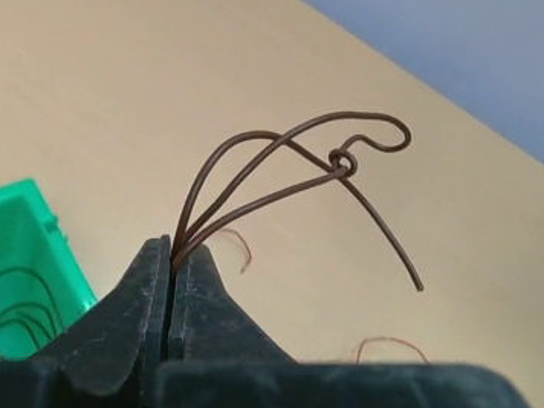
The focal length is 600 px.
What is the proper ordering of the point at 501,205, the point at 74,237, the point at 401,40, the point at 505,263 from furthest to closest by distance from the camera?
the point at 401,40 > the point at 501,205 > the point at 505,263 > the point at 74,237

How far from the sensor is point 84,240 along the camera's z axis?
41.2 centimetres

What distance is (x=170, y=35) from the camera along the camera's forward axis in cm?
55.7

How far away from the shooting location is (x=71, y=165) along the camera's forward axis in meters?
0.439

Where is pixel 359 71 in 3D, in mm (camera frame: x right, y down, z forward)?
(91, -141, 645)

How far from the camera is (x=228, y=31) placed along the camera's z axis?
0.594 m

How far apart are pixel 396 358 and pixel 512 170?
0.289m

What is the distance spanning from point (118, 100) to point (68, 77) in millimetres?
46

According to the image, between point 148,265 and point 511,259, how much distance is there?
52.5 centimetres

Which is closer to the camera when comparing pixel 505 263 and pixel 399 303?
pixel 399 303

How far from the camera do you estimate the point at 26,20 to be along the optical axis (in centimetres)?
49.5

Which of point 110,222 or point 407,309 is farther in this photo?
point 407,309

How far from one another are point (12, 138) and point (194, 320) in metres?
0.389

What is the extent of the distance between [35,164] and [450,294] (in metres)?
0.356

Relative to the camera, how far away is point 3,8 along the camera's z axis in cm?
49.2

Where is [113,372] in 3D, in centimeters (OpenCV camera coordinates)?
(-1.9, 2.0, 7.0)

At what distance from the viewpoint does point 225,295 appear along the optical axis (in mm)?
107

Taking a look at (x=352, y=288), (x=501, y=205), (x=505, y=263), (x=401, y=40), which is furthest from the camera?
(x=401, y=40)

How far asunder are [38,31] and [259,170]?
226 mm

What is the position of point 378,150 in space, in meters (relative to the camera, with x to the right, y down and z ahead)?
(0.100, -0.052, 0.588)

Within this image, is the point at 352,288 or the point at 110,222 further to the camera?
the point at 352,288

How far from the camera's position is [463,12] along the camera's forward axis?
65.3 centimetres

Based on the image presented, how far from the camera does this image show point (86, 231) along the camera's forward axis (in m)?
0.417
